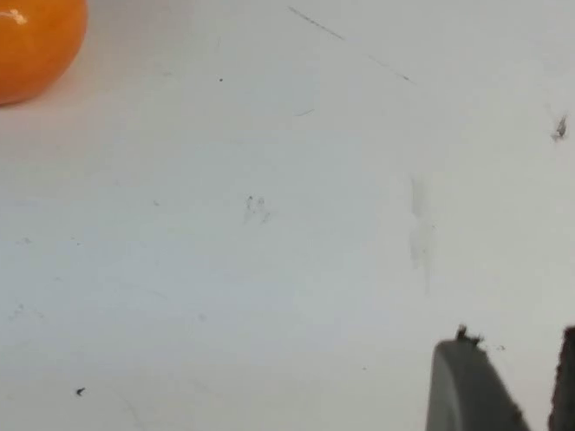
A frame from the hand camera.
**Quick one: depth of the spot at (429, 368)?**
270 millimeters

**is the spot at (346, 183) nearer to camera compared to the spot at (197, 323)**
No

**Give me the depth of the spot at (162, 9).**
429 millimeters

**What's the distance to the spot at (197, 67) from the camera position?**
390 millimeters

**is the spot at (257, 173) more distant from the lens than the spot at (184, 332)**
Yes

